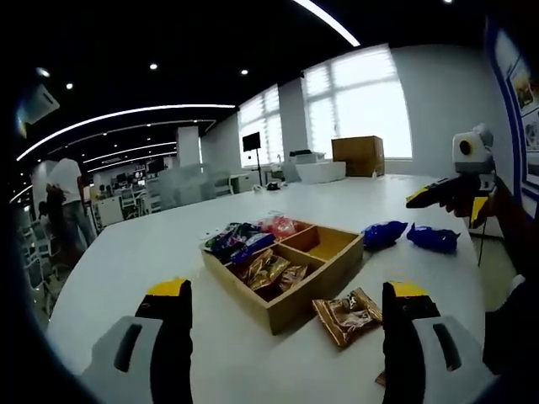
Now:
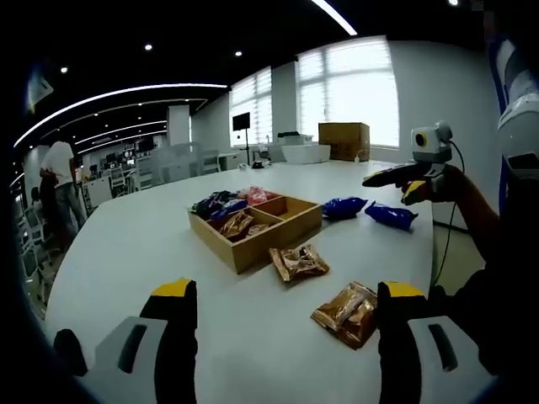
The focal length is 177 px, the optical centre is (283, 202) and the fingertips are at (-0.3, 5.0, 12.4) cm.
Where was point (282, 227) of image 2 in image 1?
[325, 272]
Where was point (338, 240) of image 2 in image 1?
[385, 275]
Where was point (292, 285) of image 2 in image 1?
[346, 346]
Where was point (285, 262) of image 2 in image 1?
[336, 318]
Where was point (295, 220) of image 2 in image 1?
[338, 260]
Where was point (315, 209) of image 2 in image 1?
[357, 242]
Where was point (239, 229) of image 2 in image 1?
[270, 276]
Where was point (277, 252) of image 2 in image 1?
[323, 305]
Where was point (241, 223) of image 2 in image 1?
[271, 268]
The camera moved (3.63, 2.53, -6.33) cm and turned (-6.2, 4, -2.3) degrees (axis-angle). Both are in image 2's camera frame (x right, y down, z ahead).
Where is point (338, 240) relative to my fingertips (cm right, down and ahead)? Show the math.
Same point in image 1: (385, 275)
Lens distortion: too large to triangulate
Estimated depth ≈ 30.3 cm
Right of the camera ≈ 10.0 cm
Down from the camera ≈ 6.8 cm
Offset = (right, down, depth) − fingertips = (10.0, 6.8, 30.3) − (-0.3, 5.0, 12.4) = (10.3, 1.8, 17.9) cm
Is that point where the fingertips would close? no
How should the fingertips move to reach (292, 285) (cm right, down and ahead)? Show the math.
Same point in image 1: (346, 346)
Lens distortion: too large to triangulate
Estimated depth ≈ 20.6 cm
Right of the camera ≈ 1.2 cm
Down from the camera ≈ 10.5 cm
Offset = (right, down, depth) − fingertips = (1.2, 10.5, 20.6) − (-0.3, 5.0, 12.4) = (1.5, 5.5, 8.2) cm
Is that point where the fingertips would close? no
